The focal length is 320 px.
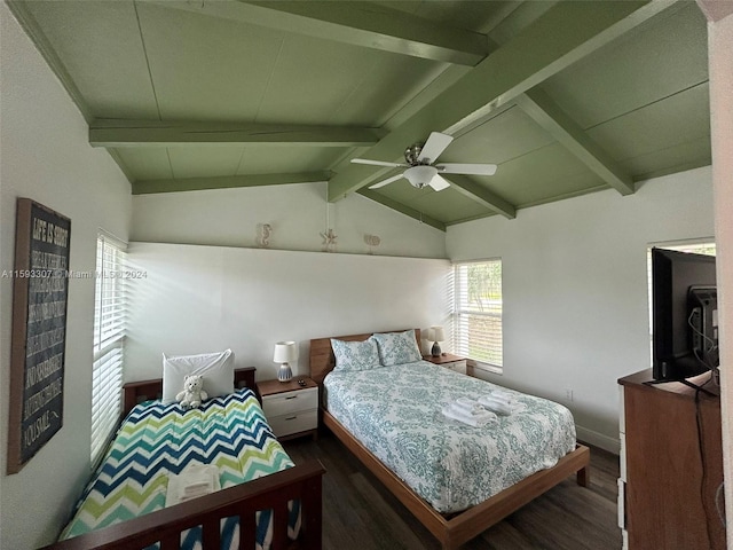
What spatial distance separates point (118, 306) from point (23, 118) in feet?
6.56

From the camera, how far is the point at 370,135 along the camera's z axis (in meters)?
2.75

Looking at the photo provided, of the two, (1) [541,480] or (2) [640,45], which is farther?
(1) [541,480]

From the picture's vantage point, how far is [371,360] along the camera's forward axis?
366 cm

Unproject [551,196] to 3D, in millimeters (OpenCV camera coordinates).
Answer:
(2002, -849, 3422)

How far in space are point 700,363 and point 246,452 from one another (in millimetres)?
2215

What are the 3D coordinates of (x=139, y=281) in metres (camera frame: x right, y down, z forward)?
(-2.11, 0.06, 2.93)

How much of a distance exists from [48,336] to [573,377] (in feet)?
13.3

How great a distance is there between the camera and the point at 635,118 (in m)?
2.19

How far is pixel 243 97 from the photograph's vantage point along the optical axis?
192 cm

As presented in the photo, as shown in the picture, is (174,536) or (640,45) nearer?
(174,536)

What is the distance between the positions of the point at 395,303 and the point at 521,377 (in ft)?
5.79

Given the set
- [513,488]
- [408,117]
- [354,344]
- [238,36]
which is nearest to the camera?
[238,36]

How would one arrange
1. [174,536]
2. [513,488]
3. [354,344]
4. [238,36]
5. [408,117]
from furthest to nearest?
1. [354,344]
2. [408,117]
3. [513,488]
4. [238,36]
5. [174,536]

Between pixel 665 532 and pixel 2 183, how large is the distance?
242 cm

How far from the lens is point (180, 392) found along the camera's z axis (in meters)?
2.69

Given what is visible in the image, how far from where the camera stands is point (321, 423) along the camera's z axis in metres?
3.39

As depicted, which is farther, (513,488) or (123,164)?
(123,164)

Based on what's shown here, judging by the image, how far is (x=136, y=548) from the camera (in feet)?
3.74

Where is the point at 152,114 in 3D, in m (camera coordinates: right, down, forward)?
(-1.30, -0.98, 1.93)

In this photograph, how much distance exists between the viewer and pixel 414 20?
1.54m

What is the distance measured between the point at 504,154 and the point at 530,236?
1.23 m

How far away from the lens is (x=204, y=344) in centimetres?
317
